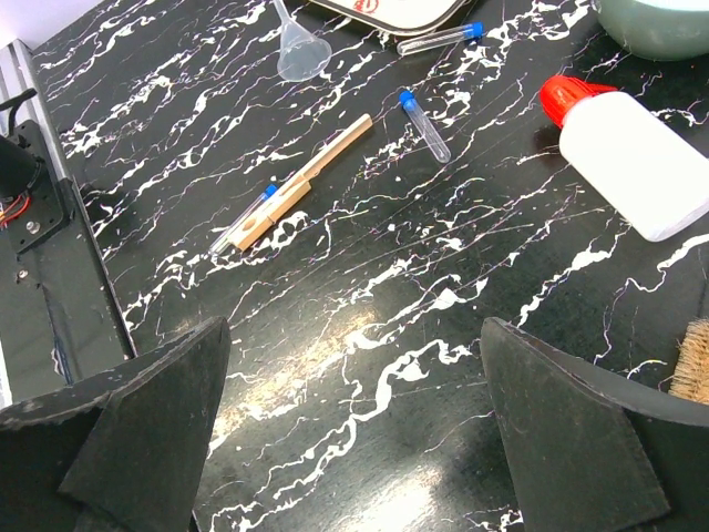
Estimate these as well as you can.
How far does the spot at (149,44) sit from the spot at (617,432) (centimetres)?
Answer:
It comes to 67.7 centimetres.
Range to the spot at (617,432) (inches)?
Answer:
About 2.8 inches from the camera.
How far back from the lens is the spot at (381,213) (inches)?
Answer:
The spot at (381,213) sits about 15.1 inches away.
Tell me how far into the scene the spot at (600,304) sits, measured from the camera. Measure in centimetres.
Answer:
Depth: 30.9 centimetres.
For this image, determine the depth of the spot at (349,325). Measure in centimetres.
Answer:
I'd estimate 35.3 centimetres.
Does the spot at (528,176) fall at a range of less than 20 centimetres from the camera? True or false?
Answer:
false
